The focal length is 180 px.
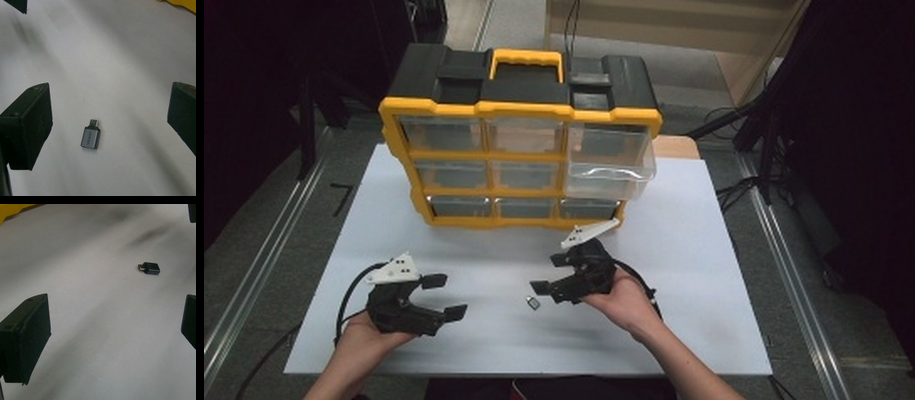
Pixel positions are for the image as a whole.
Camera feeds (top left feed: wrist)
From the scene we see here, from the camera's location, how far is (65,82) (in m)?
0.201

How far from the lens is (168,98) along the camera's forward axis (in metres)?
0.160

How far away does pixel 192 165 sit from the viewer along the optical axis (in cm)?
13.2

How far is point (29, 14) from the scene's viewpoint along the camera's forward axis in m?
0.282

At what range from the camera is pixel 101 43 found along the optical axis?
0.212 meters

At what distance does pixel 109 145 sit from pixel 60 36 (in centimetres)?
16.1

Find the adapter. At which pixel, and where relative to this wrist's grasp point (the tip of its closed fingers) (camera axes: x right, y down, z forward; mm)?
(90, 136), offset (-16, 26, 46)

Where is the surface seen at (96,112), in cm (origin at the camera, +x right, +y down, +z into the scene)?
(-0.2, 1.4, 17.4)

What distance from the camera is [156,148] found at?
0.475 feet

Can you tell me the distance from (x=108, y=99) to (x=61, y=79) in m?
0.064

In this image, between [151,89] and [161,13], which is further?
[161,13]

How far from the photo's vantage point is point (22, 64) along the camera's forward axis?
234 millimetres

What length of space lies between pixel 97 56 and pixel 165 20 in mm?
87

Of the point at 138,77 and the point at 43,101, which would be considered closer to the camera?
the point at 43,101

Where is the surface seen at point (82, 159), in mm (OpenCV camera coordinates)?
(-14, 55, 157)

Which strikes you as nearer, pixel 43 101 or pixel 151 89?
pixel 43 101

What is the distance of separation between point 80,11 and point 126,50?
0.103m

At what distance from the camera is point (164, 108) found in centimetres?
15.7
